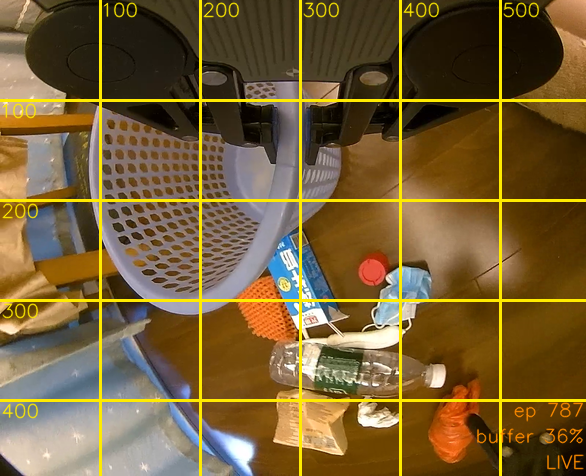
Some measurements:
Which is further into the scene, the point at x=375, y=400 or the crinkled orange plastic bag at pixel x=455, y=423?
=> point at x=375, y=400
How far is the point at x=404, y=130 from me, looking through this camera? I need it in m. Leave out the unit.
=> 0.080
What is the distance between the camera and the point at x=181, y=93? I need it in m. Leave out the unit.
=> 0.065
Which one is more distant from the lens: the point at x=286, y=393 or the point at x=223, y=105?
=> point at x=286, y=393
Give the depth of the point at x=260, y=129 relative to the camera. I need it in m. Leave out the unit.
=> 0.096
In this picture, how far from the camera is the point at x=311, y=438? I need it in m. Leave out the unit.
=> 0.311
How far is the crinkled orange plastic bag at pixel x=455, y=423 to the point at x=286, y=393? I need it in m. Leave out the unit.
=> 0.259
